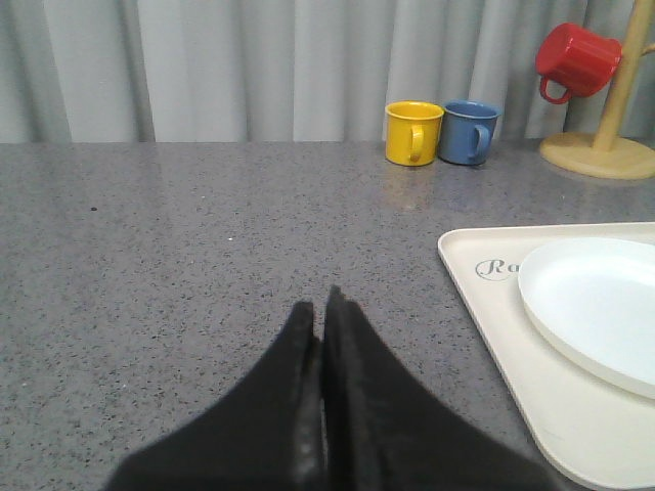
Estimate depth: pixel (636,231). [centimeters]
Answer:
Close to 50.9 cm.
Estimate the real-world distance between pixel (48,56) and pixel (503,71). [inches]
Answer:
roughly 24.6 in
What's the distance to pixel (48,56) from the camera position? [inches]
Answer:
Pixel (48,56) sits about 26.7 in away.
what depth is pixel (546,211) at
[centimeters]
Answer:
About 56.0 cm from the camera.
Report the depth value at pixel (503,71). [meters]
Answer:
Roughly 0.716 m from the viewpoint.
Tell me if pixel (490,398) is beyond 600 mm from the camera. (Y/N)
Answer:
N
